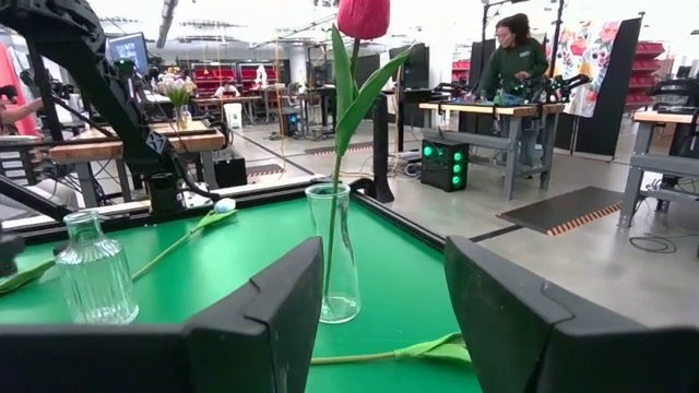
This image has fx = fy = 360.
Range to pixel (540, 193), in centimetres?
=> Pixel (540, 193) sits about 338.3 cm away.
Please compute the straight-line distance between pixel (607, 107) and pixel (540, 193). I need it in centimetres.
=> Somewhere around 207.3 cm.
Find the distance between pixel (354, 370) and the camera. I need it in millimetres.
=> Estimated at 313 mm.
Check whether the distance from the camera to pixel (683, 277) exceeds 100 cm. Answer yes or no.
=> Yes.
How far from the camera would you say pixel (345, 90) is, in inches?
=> I'd say 11.3 in.
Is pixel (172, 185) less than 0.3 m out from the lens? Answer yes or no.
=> No.
